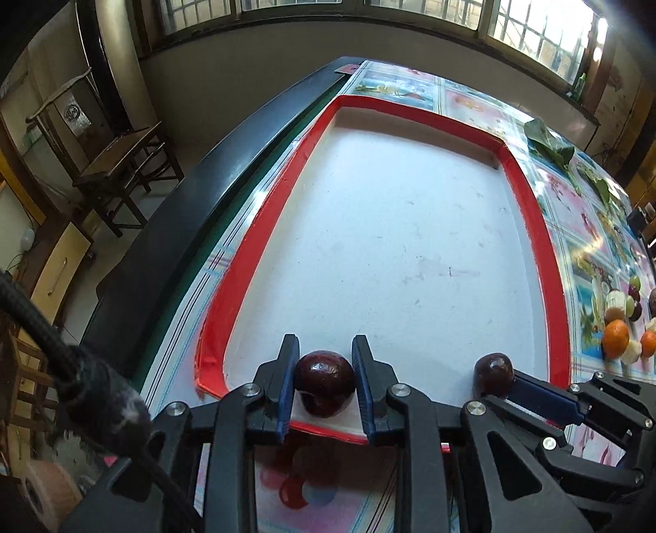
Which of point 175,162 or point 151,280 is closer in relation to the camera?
point 151,280

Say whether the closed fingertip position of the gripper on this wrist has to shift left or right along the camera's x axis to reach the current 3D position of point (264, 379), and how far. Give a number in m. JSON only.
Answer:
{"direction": "left", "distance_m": 0.021}

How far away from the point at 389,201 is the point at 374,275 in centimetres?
6.6

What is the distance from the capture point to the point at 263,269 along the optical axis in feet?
0.49

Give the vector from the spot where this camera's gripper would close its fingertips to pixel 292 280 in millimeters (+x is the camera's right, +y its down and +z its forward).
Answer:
(-19, -33, 17)

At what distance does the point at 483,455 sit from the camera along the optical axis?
0.140 ft

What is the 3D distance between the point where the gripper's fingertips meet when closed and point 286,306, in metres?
0.03

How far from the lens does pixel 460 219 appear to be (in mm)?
176

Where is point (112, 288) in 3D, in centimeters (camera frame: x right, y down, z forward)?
(-16.4, 0.8, 14.3)

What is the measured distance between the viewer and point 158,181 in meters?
1.32

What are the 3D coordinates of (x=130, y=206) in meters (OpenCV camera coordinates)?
(-0.882, -0.320, 0.865)

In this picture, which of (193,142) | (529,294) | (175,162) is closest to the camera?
(529,294)

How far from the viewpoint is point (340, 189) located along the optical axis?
186 mm

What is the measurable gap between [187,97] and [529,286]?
1.80m

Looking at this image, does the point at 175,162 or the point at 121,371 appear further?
the point at 175,162

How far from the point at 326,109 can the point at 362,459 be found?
0.932ft

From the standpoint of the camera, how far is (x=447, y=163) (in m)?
0.21

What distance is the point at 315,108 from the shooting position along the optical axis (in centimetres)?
27.0

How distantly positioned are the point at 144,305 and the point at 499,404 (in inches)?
8.25

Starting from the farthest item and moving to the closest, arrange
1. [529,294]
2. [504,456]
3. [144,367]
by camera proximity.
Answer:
[529,294] > [144,367] > [504,456]

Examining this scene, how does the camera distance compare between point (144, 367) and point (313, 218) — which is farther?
point (313, 218)

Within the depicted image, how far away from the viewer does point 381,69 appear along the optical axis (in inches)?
13.77

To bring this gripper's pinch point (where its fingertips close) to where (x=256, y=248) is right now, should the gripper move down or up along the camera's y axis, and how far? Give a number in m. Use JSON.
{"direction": "up", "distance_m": 0.052}

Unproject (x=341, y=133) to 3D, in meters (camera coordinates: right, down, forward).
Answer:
(0.017, -0.145, 0.227)

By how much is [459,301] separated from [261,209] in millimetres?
134

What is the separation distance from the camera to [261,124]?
0.789ft
